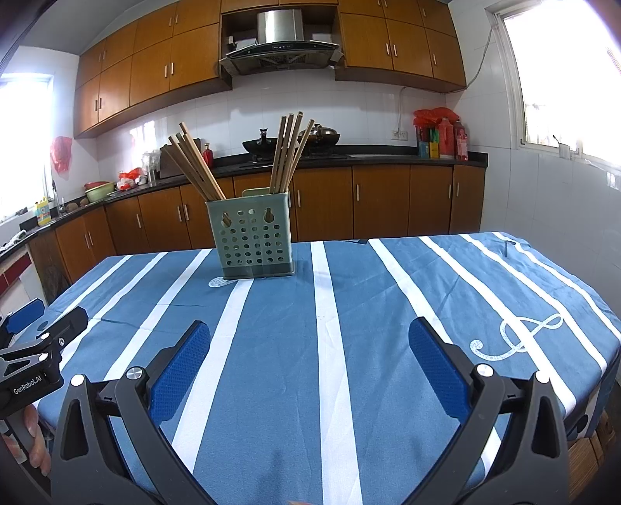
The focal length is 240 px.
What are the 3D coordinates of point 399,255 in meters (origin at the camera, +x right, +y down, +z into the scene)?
(0.175, 0.007, 0.451)

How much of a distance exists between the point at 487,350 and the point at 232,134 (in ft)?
6.818

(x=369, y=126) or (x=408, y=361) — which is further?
(x=369, y=126)

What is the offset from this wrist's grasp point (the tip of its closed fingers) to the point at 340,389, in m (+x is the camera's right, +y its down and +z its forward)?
(0.027, 0.091, 0.067)

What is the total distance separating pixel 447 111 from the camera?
159.3 centimetres

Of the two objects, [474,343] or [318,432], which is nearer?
[318,432]

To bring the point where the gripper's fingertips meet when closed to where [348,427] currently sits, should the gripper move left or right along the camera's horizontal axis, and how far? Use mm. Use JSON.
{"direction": "right", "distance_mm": 30}

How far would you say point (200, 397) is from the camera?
18.4 centimetres

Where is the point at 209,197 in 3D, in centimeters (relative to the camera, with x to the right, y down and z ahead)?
(-15.6, -8.3, 34.0)

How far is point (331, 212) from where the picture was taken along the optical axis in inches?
59.97

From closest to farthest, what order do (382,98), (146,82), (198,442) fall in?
(198,442)
(146,82)
(382,98)

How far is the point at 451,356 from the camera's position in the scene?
0.073 m

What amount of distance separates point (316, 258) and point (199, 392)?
32.5 cm

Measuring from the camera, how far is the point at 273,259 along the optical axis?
395 millimetres

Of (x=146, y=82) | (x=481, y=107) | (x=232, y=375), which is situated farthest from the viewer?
(x=481, y=107)

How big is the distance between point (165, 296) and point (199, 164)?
0.738ft

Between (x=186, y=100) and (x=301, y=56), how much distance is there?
105.5 centimetres

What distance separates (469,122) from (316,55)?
4.524 feet

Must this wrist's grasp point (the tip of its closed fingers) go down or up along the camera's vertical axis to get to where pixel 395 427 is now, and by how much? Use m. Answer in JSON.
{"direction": "down", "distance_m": 0.109}

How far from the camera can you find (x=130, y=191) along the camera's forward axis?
1400 mm

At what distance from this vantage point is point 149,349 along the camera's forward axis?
0.237 metres

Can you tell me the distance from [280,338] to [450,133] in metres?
1.987

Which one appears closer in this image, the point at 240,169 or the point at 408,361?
the point at 408,361

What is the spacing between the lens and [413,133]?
6.065 feet

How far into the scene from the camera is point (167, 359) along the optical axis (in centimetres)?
7.4

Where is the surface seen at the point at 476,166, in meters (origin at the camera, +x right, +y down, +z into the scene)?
(1.284, -0.667, 1.445)

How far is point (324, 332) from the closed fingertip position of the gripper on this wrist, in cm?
15.5
